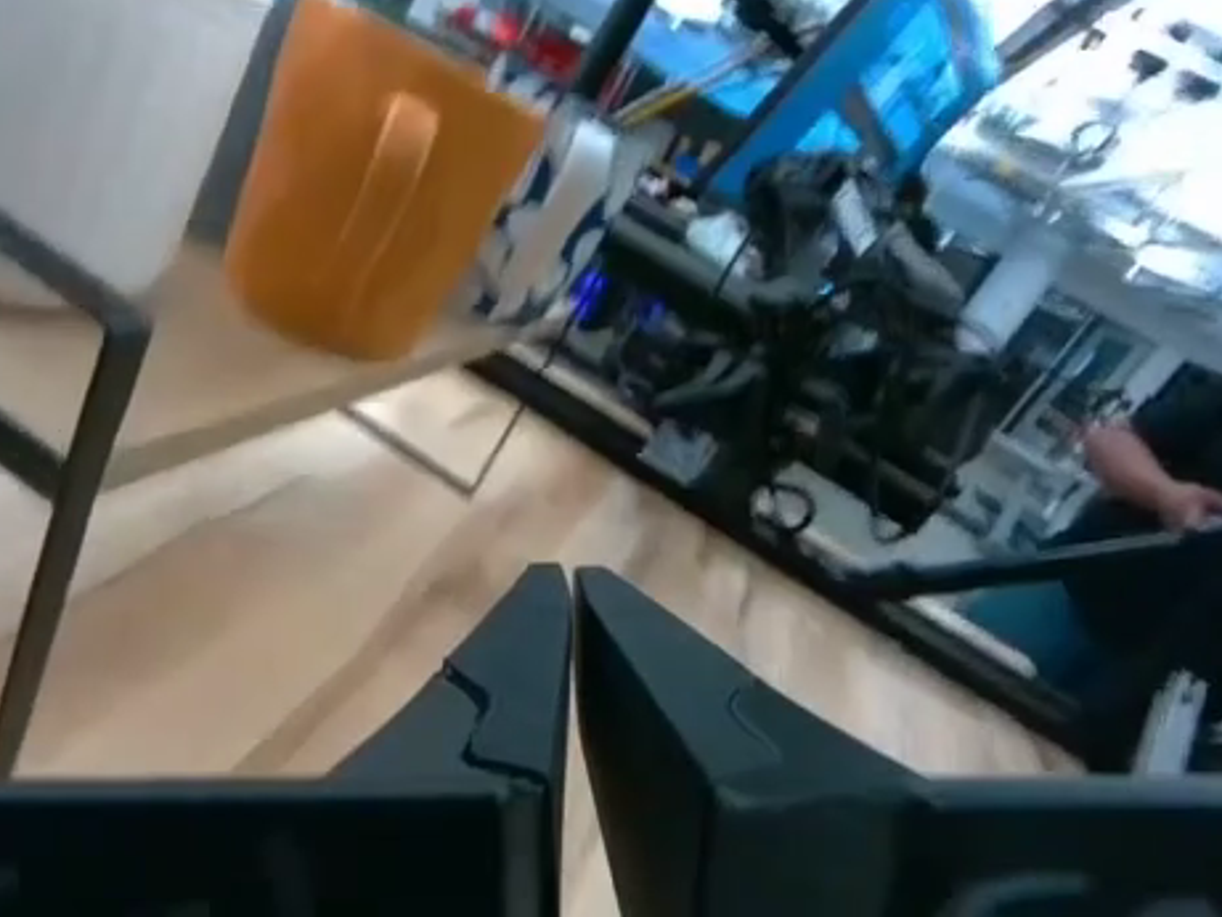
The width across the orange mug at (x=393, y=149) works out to 7 cm.
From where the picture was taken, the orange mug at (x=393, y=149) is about 23 cm away.
